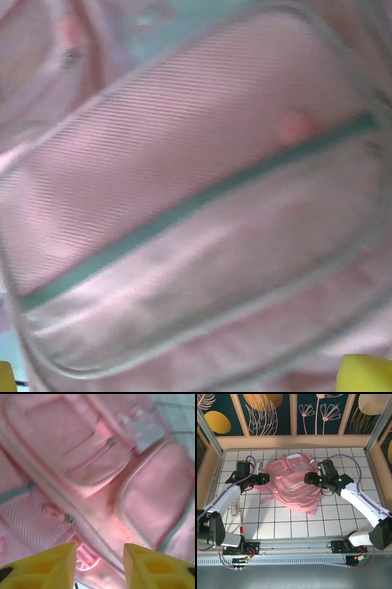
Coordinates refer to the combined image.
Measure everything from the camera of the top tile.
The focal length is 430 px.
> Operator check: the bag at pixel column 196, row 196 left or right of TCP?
Right.
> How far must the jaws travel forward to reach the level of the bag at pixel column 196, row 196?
12.4 cm.
